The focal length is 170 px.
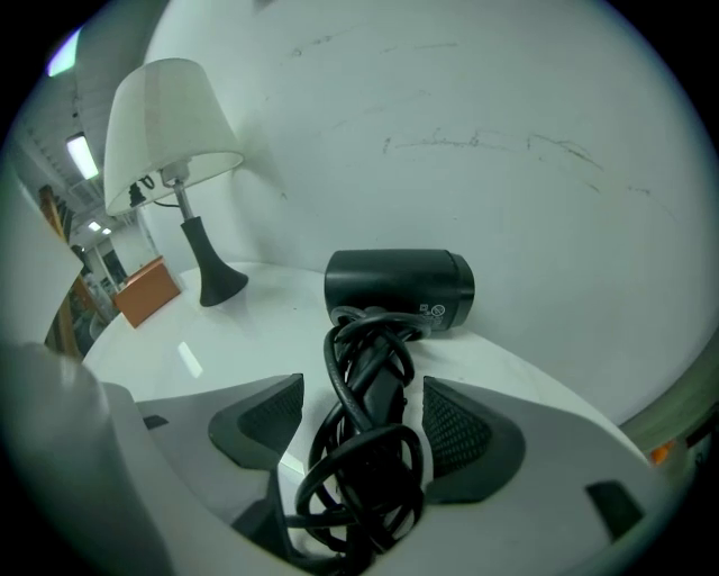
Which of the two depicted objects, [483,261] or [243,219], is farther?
[243,219]

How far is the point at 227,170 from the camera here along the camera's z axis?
0.746 feet

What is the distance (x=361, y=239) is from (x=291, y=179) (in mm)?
129

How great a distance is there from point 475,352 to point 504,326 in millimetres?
92

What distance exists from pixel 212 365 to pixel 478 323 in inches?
12.44

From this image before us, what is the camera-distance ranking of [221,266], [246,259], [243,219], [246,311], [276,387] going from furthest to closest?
[246,259], [243,219], [221,266], [246,311], [276,387]

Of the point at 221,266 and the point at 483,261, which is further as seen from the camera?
the point at 221,266

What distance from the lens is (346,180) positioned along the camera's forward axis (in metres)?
0.171

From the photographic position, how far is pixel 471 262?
0.162 metres

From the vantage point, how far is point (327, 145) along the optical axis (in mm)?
154

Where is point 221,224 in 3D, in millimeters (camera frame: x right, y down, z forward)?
(-337, -159, 328)

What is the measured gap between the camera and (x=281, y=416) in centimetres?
7.4

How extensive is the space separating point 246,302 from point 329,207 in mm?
184

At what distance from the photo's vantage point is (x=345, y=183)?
6.85 inches

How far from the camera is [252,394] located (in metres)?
0.067

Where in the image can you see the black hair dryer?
[399, 287]

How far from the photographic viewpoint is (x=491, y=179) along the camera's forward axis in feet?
0.367

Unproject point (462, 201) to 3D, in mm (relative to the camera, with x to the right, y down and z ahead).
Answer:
(95, -83, 135)
